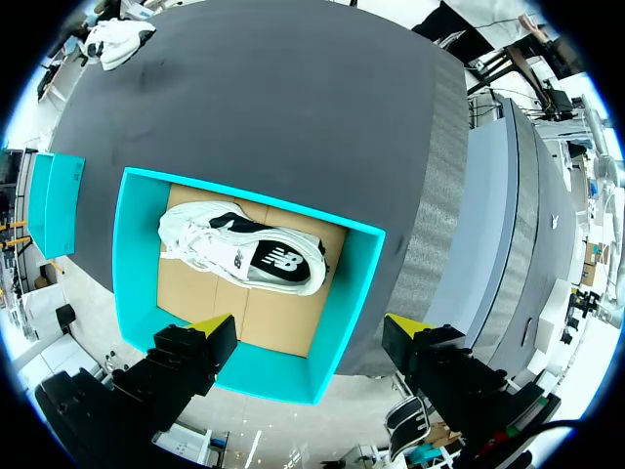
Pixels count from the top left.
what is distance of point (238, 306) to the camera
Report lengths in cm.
approximately 36.7 cm
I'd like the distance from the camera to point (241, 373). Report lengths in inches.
approximately 11.4 in
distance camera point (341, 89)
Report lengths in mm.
approximately 334 mm
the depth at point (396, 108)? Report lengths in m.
approximately 0.347 m
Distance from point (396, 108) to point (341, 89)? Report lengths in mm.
approximately 125 mm
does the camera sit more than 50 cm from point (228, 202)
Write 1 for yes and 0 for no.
0
